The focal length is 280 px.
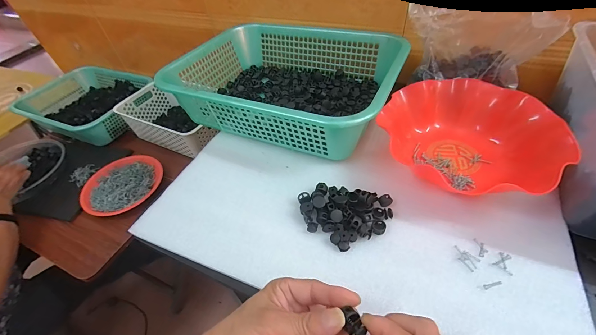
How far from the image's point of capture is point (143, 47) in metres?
1.063

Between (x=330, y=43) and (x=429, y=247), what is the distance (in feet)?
1.448

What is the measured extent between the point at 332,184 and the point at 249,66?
0.414 meters

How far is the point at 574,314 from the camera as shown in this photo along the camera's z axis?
26.8 centimetres

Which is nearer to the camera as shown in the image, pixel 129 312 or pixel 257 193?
pixel 257 193

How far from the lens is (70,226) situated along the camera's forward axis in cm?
66.2

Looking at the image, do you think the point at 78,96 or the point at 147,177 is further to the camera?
the point at 78,96

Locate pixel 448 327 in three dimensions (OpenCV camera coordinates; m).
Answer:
(0.147, 0.157, 0.272)

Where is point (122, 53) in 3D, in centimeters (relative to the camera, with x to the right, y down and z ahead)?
(-65.0, -42.4, 102.7)

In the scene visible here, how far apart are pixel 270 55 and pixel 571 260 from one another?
625mm

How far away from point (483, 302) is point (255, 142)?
14.94 inches

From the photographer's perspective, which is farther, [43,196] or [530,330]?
[43,196]

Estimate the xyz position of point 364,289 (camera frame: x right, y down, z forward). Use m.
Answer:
(0.072, 0.133, 0.303)

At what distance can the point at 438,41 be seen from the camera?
49.0 centimetres

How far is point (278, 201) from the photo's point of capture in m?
0.393

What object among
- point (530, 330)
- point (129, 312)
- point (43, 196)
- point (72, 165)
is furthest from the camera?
point (129, 312)

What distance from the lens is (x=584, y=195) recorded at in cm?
30.9

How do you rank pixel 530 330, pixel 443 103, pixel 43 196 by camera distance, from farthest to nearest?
pixel 43 196 → pixel 443 103 → pixel 530 330

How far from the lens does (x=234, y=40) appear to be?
2.059 feet

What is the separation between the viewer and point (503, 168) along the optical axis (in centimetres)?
38.5

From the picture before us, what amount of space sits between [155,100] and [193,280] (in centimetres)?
60.7

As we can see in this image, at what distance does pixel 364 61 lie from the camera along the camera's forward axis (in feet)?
1.842

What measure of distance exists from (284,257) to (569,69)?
0.487m
